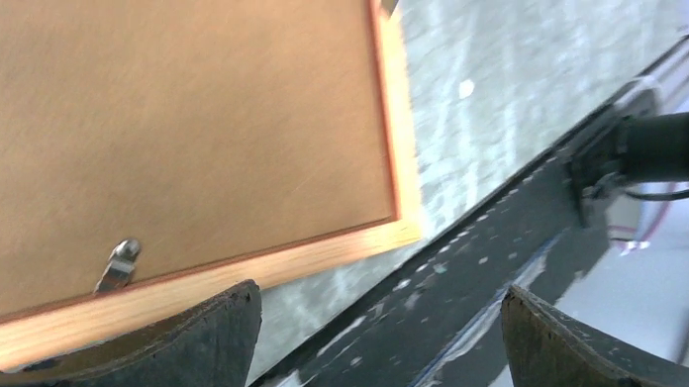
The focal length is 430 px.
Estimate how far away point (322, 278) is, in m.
0.219
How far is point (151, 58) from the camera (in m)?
0.153
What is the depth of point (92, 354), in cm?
8.2
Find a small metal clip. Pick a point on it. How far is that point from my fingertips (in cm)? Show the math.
Where the fingertips would meet: pixel (380, 290), depth ≈ 14.9 cm
Small metal clip: pixel (114, 281), depth ≈ 15.1 cm
Ahead = object depth − fingertip depth = 15.1 − 14.9 = 0.2 cm
Right of the fingertips ≈ -9.5 cm
Down from the fingertips ≈ -0.3 cm
Distance = √(ahead² + right² + down²) = √(0.2² + (-9.5)² + (-0.3)²) = 9.5 cm
